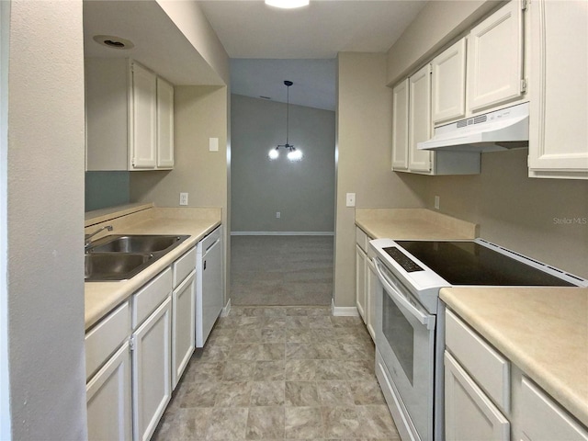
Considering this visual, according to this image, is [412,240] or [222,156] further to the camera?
[222,156]

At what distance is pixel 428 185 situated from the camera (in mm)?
3465

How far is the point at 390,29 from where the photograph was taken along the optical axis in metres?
2.89

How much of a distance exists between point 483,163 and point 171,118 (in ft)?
8.06

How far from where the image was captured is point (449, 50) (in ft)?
7.16

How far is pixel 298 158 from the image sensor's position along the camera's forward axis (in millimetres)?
8102

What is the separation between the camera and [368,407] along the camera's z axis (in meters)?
2.21

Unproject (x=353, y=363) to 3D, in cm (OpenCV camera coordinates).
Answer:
(41, 99, 272)

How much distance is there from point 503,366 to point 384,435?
1.17 meters

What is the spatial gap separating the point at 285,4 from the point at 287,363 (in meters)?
2.32

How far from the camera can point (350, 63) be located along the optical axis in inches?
135

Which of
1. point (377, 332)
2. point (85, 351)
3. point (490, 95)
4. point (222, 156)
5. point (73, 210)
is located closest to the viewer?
point (73, 210)

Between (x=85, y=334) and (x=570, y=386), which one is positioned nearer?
(x=570, y=386)

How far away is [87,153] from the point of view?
8.38 feet

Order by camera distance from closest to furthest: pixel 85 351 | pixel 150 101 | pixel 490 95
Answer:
pixel 85 351 < pixel 490 95 < pixel 150 101

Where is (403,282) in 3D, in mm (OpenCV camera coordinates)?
(483, 273, 1729)

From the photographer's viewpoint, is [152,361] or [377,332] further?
[377,332]

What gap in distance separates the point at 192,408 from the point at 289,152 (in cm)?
627

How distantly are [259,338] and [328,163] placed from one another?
5543 millimetres

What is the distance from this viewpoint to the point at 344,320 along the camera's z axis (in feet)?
11.6

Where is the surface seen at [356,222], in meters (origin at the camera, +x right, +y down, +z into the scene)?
(0.55, 0.02, 3.49)

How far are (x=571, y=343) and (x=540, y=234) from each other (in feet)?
3.16

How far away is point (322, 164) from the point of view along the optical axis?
8.14 metres
